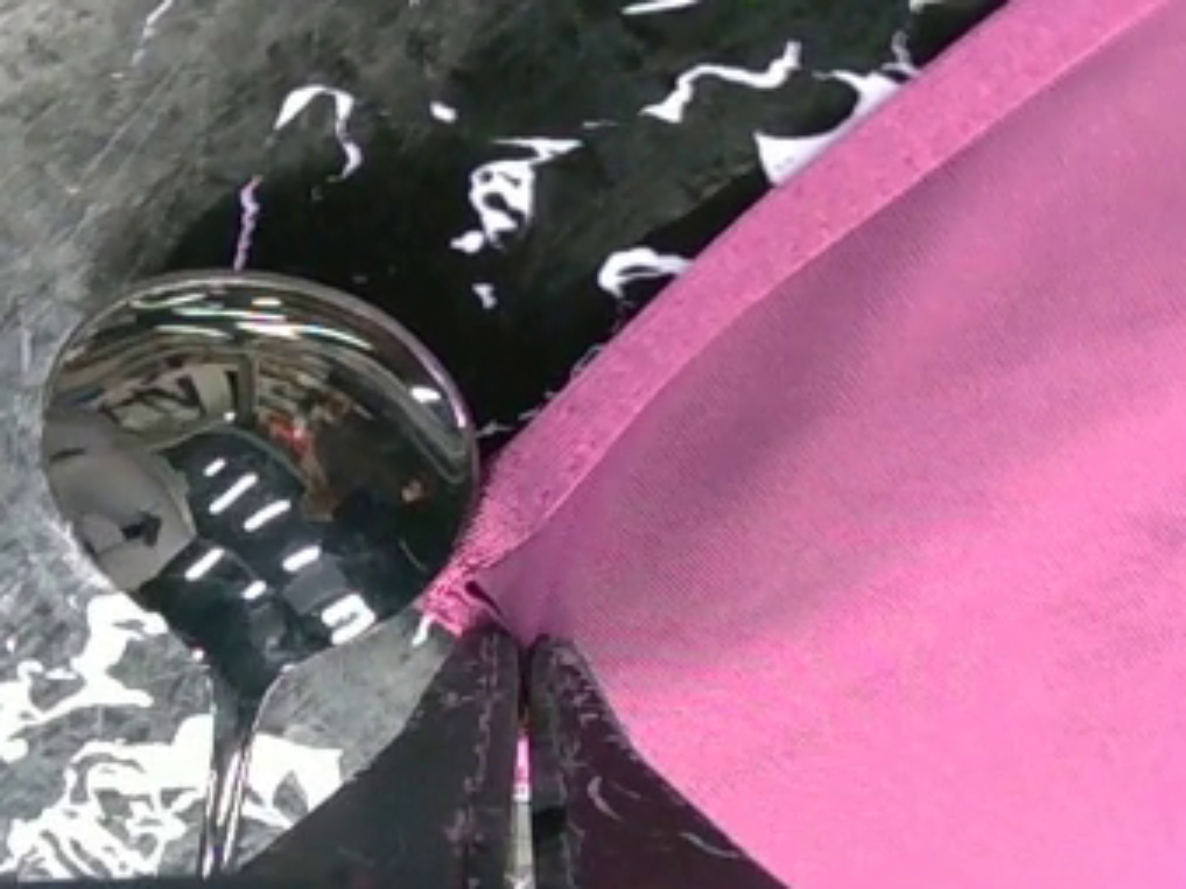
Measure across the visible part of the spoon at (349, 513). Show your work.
Real size ~ 3.4 cm
Edge pixels: (134, 596), (477, 464)
Size in the image = sqrt((477 - 134)**2 + (596 - 464)**2) = 368 px
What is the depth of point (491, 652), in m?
0.14
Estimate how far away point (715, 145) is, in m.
0.12
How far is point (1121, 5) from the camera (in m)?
0.12
